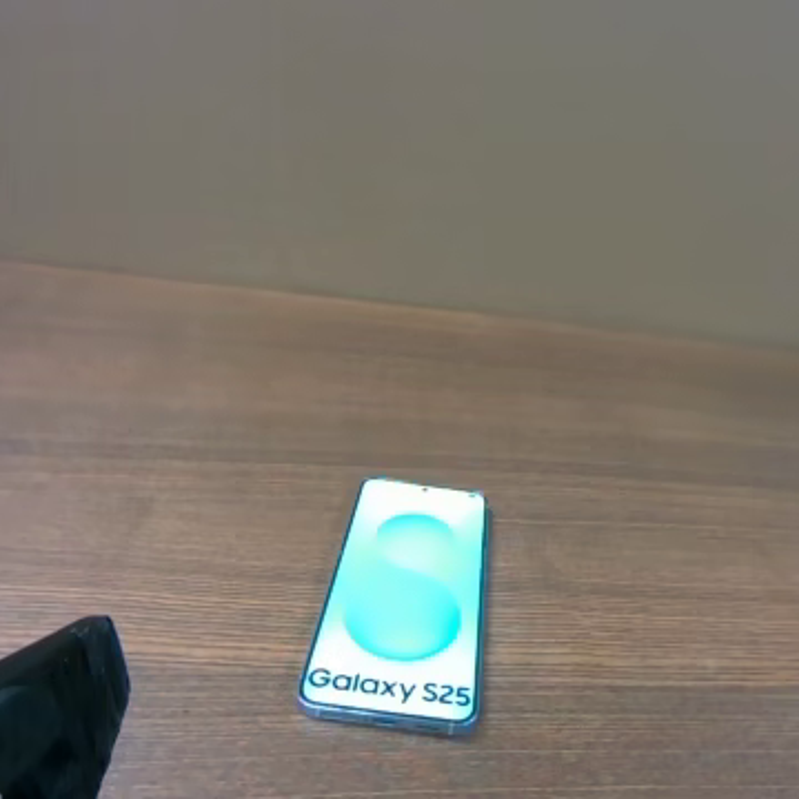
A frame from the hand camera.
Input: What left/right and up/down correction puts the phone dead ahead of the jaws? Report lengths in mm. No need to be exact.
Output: 37 mm left, 149 mm down
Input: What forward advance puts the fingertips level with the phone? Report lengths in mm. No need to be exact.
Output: 143 mm
